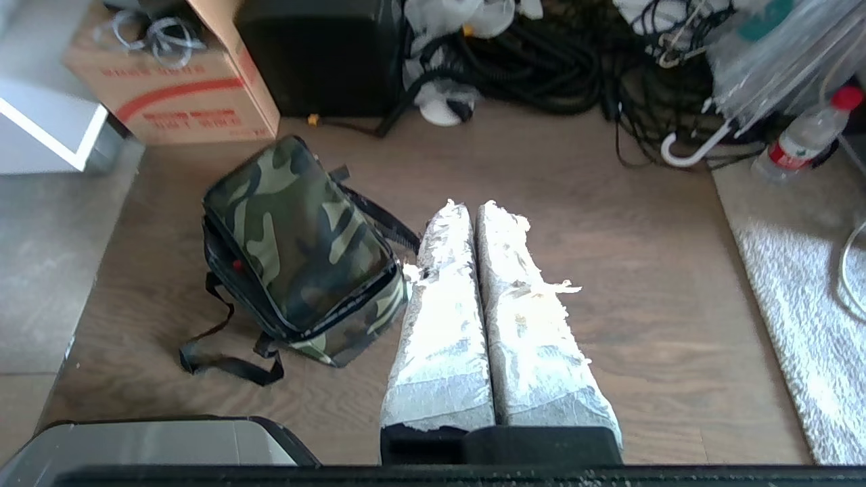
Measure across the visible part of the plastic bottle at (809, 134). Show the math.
Physical size ≈ 6.4 cm
Opposite edges: (795, 119), (824, 149)
Size in the image = sqrt((824 - 795)^2 + (149 - 119)^2) = 42 px
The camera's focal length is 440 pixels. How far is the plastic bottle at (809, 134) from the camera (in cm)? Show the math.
Distance = focal length * physical size / size in the image = 440 * 6.4 / 42 = 67.0 cm
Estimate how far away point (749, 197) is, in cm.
80.2
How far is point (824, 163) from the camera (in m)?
0.82
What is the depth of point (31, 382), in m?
0.75
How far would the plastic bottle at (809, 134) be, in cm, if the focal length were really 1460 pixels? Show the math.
Distance = focal length * physical size / size in the image = 1460 * 6.4 / 42 = 222.5 cm
